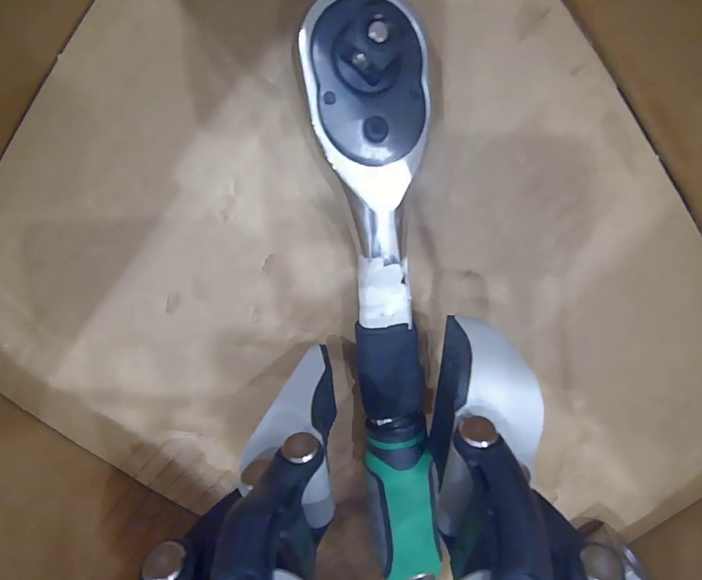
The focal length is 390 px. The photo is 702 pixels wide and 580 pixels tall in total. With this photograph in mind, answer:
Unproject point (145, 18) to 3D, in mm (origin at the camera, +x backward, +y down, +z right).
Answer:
(-115, -74, -56)

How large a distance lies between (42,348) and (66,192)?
2.25 inches

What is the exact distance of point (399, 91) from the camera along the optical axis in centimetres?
9.9

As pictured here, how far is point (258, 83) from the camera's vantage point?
118 mm

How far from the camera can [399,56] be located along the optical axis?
0.321ft

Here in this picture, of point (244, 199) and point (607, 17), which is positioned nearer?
point (607, 17)

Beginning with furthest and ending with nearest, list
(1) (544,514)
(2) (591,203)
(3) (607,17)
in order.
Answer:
(2) (591,203) → (3) (607,17) → (1) (544,514)

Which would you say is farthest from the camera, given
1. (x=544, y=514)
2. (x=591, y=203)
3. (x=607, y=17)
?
(x=591, y=203)

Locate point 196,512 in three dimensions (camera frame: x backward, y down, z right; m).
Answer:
(-0.165, 0.095, -0.066)

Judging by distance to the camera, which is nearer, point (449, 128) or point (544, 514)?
point (544, 514)

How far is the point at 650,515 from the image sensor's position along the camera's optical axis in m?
0.15

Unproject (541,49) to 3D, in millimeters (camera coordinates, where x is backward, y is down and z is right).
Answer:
(-110, -70, 54)

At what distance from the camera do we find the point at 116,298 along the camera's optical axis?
13.9 cm

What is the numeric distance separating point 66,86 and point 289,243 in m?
0.08

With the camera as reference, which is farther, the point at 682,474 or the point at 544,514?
the point at 682,474

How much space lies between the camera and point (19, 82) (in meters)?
0.11

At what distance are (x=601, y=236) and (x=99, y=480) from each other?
0.676ft

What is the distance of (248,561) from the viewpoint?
61mm

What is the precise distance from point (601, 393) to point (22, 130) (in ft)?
0.71

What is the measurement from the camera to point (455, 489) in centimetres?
8.1

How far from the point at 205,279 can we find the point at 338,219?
0.05m

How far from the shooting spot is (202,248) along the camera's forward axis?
13.3 cm
